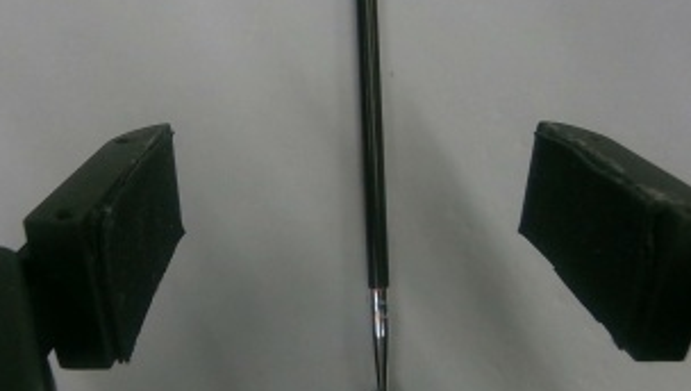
the depth at the spot at pixel x=421, y=385? From the lens, the spot at pixel x=421, y=385 is about 14.3 centimetres away.
Depth reading at the thin black brush at pixel x=367, y=123? The estimated depth of the thin black brush at pixel x=367, y=123 from the camera is 13.8 centimetres.
What distance is the spot at pixel x=244, y=169 from the camera at? The image puts the spot at pixel x=244, y=169 at a depth of 14.0 centimetres.
How far is the spot at pixel x=287, y=112 located from the thin black brush at pixel x=367, y=123? In the real scene, the spot at pixel x=287, y=112 and the thin black brush at pixel x=367, y=123 are separated by 2.3 centimetres, point to point.
Between the spot at pixel x=162, y=294 and the spot at pixel x=623, y=210, which is nearer the lens? Between the spot at pixel x=623, y=210 and the spot at pixel x=162, y=294, the one more in the foreground is the spot at pixel x=623, y=210.
